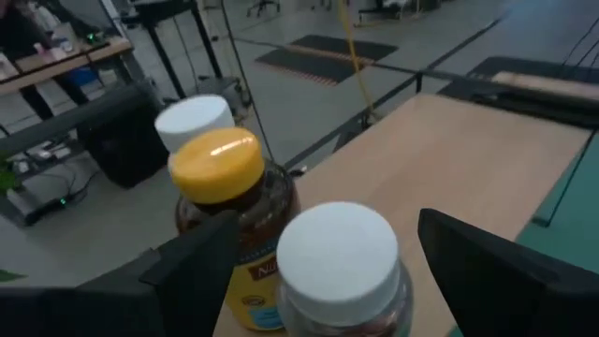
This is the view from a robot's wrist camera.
Input: Work out where to send the fingers, relative to themselves, to reach the cap at (338, 249).
Output: 0.4 cm to the right / 1.3 cm down / 0.3 cm forward
